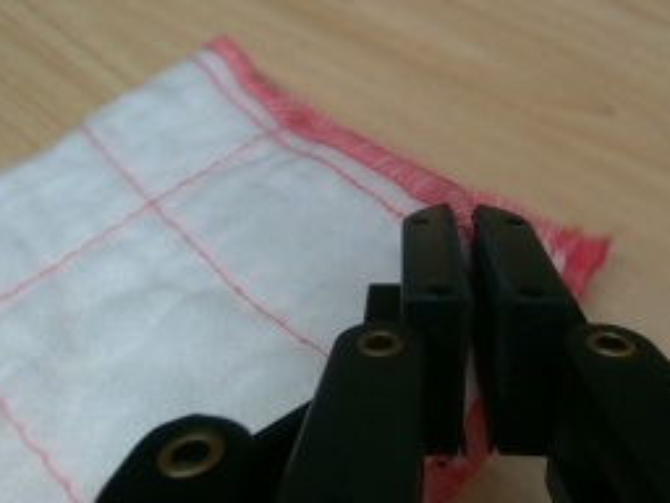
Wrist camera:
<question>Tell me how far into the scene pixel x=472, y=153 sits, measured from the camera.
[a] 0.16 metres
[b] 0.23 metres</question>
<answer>[a] 0.16 metres</answer>
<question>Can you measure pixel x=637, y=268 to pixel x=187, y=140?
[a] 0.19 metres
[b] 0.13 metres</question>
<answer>[b] 0.13 metres</answer>
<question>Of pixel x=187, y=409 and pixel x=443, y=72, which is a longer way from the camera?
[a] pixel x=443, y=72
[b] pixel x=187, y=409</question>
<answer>[a] pixel x=443, y=72</answer>
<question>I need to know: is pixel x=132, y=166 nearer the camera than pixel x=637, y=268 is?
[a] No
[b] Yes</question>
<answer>[a] No</answer>
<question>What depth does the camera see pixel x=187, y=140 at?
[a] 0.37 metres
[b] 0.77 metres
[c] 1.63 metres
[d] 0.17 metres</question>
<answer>[d] 0.17 metres</answer>
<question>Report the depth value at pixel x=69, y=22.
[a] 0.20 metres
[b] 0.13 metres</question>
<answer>[a] 0.20 metres</answer>
